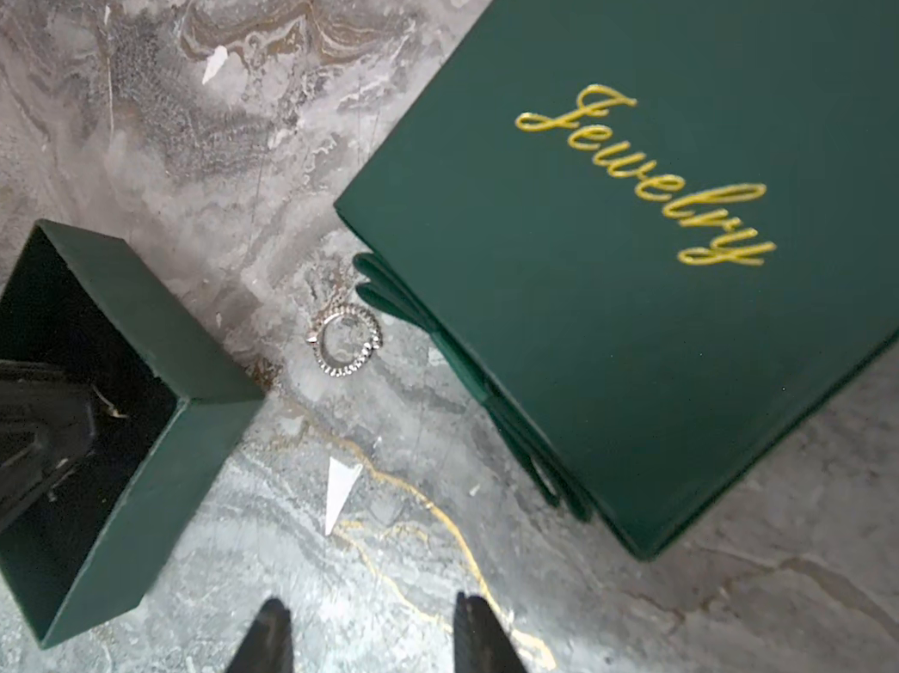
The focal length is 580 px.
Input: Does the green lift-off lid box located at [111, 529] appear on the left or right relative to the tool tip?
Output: Left
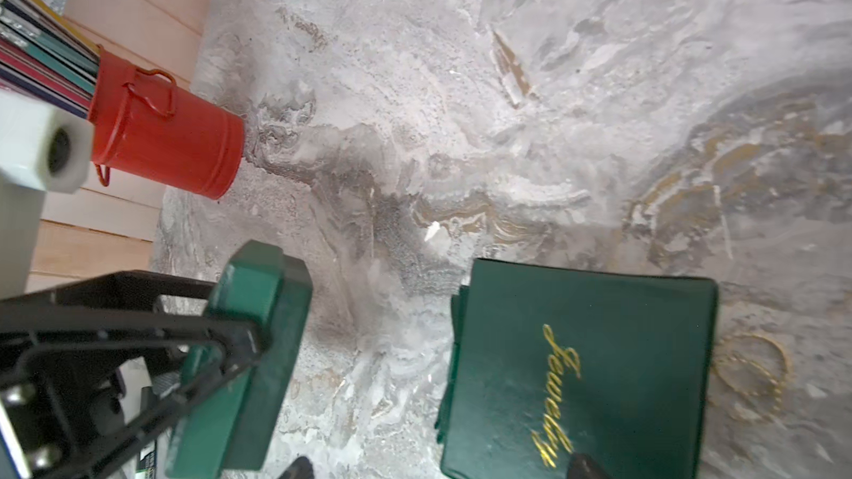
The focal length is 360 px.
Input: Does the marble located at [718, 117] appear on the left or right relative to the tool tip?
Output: Right
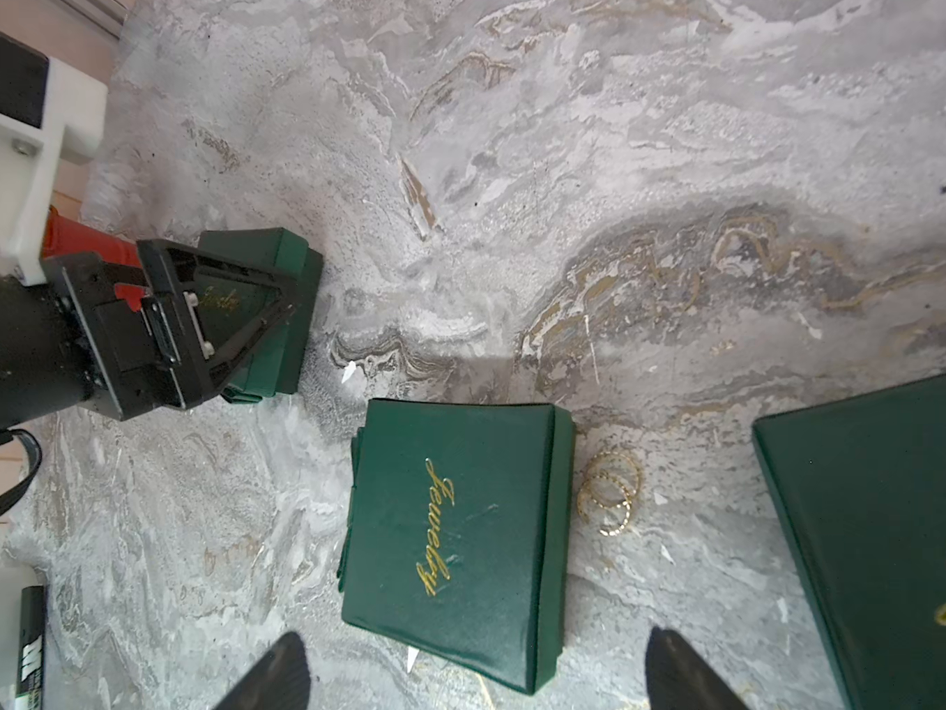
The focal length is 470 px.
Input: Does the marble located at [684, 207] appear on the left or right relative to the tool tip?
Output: Right
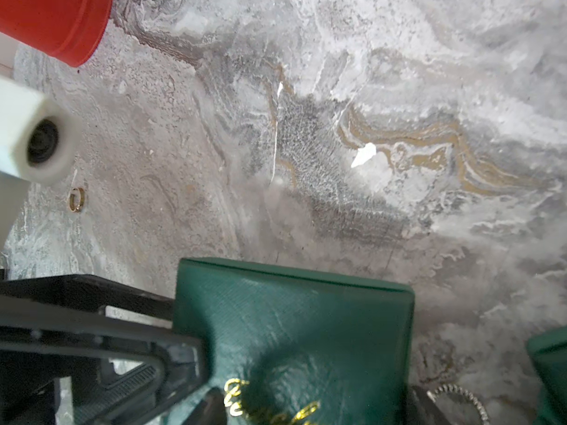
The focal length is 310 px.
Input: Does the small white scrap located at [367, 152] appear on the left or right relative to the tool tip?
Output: Right
